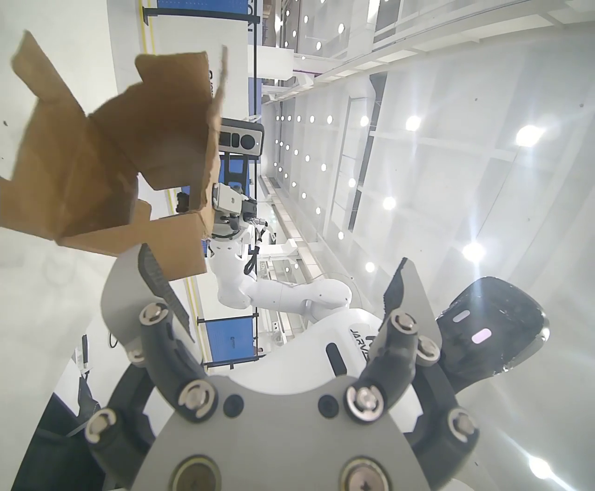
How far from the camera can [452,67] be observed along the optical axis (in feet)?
12.135

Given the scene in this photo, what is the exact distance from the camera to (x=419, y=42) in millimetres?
3645

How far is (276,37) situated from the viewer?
254.30 inches

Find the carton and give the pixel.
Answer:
(83, 158)

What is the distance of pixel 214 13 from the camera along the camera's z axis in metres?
2.073

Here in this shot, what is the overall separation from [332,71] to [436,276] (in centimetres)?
584.0

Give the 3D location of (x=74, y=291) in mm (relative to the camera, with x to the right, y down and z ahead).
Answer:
(-359, 72, 361)

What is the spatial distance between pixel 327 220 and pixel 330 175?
4.636ft

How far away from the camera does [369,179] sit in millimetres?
5725

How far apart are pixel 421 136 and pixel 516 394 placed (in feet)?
15.615

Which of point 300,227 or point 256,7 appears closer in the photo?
point 256,7

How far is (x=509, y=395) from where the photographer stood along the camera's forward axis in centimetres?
309.4

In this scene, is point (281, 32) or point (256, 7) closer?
point (256, 7)

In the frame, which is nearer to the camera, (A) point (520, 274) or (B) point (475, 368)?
(B) point (475, 368)

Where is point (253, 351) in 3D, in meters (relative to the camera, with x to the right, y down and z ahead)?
(-0.565, 1.866, 4.061)

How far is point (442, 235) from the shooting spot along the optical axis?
4.206 m

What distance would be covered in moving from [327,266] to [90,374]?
21.182 ft

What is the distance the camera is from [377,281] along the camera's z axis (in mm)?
5687
